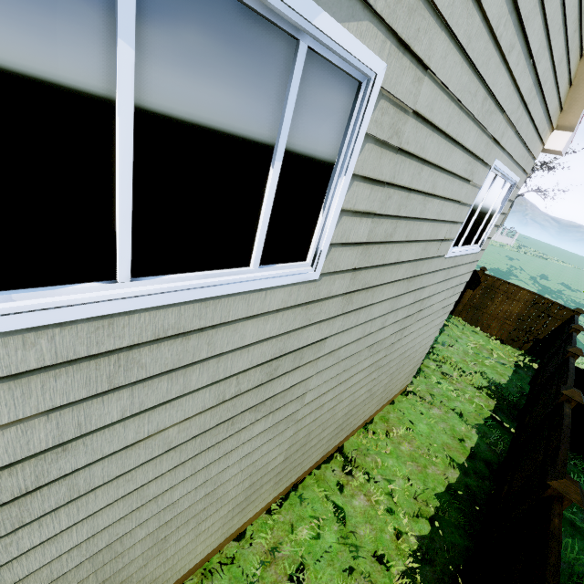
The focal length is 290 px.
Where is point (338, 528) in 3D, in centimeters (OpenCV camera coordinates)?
(71, 364, 449)

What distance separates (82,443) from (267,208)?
160 cm

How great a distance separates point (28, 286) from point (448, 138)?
3.21 m

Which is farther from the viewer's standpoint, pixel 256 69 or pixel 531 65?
pixel 531 65

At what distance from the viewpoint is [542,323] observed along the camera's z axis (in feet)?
38.0

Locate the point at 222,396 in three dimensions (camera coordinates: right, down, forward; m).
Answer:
(-0.52, 0.78, 2.18)

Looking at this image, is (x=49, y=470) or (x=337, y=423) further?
(x=337, y=423)

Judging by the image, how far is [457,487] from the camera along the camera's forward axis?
5656 mm

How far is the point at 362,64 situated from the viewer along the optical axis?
5.23 feet

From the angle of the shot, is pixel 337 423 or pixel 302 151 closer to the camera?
pixel 302 151

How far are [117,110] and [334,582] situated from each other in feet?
18.0

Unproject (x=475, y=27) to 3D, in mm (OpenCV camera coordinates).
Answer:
(1345, -1933, 2137)

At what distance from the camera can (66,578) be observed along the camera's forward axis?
196 cm

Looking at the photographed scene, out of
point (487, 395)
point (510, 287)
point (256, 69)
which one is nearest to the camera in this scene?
point (256, 69)

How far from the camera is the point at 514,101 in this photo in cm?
331

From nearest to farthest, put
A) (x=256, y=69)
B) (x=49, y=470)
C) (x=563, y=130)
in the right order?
(x=256, y=69)
(x=49, y=470)
(x=563, y=130)

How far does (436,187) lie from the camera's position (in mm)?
2988

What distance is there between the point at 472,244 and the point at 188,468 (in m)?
5.54

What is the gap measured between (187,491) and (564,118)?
25.1 ft

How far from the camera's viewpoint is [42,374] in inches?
48.3

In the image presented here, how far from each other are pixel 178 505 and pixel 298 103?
3162 millimetres

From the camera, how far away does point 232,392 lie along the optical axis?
7.36 feet

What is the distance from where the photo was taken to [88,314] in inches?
48.2
